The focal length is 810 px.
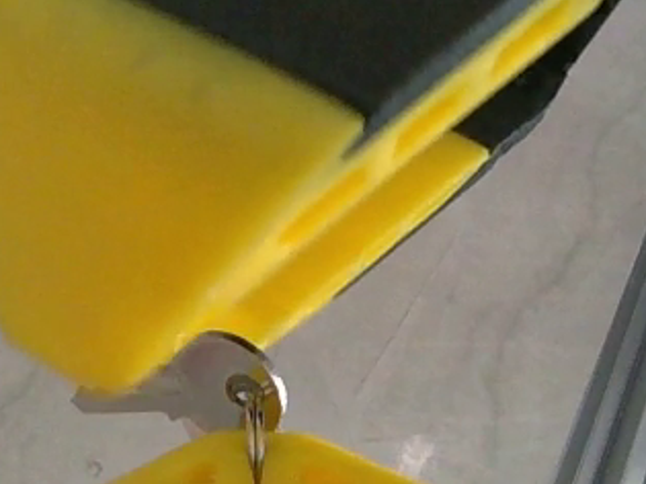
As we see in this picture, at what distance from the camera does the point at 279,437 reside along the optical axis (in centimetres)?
9.0

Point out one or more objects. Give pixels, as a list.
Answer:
- little silver key (158, 390)

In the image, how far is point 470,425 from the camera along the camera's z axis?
0.362m

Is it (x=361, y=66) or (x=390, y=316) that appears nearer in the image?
(x=361, y=66)

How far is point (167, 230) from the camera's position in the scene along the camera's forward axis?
59 mm

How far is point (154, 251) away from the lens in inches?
2.37

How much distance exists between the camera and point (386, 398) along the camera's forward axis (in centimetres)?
34.8

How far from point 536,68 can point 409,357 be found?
0.244m

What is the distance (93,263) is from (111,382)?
13 millimetres

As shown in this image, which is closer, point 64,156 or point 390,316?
point 64,156

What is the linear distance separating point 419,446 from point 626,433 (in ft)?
0.373

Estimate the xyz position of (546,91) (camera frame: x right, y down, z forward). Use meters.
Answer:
(0.036, -0.025, 0.133)

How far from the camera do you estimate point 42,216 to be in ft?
0.206

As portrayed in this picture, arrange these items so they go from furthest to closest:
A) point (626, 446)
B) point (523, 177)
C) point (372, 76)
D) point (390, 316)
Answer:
point (523, 177) → point (626, 446) → point (390, 316) → point (372, 76)

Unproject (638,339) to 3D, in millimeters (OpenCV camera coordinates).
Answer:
(158, 48, 425)

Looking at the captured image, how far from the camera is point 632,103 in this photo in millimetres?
497

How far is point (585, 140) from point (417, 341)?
17.8cm

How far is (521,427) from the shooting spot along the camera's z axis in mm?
373
